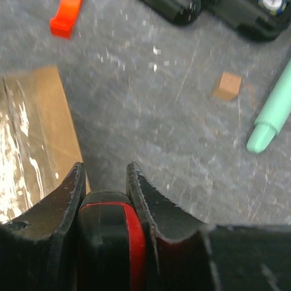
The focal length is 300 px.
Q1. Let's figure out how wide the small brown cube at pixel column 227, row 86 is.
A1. Somewhere near 3 cm.

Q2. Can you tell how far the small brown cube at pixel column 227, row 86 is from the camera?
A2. Roughly 38 cm.

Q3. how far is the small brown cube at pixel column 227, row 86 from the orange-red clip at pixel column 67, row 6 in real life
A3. Roughly 24 cm in a straight line.

